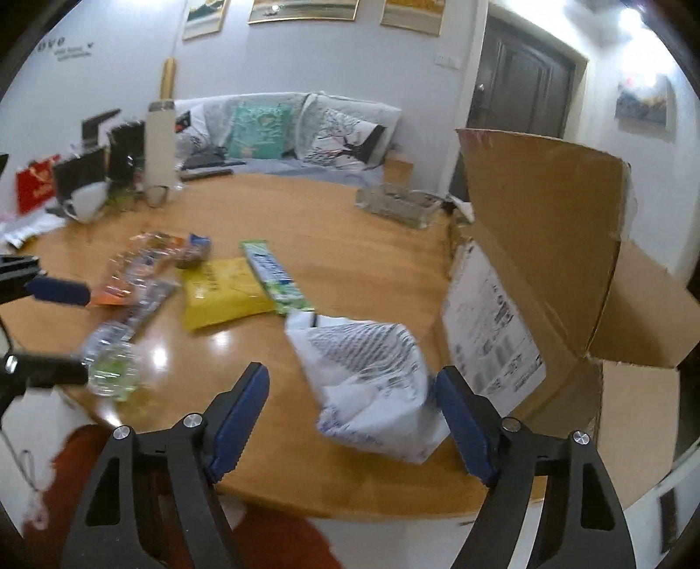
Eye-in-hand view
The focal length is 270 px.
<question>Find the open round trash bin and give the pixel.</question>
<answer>no open round trash bin visible</answer>
<question>Answer this for the image: the surface at 164,223 closer to the camera than the surface at 386,227? (Y/N)</question>
<answer>Y</answer>
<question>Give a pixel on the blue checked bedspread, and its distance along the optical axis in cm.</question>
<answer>not in frame</answer>
<question>What is the distance between the camera and the surface at 229,335, in cm?</question>
<answer>about 19.8 cm</answer>
<question>I'm trying to figure out how much farther back the surface at 248,117 is than the crumpled white bag seen at 372,385. Any idea, in cm?</question>
<answer>about 121.6 cm</answer>
